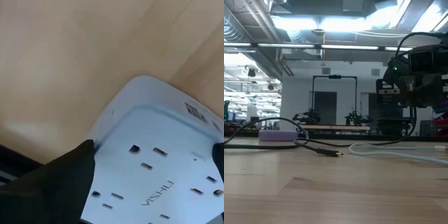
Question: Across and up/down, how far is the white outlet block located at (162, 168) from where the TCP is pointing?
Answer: right 0.2 inches, down 0.2 inches

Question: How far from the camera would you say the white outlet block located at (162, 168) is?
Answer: approximately 4.0 inches

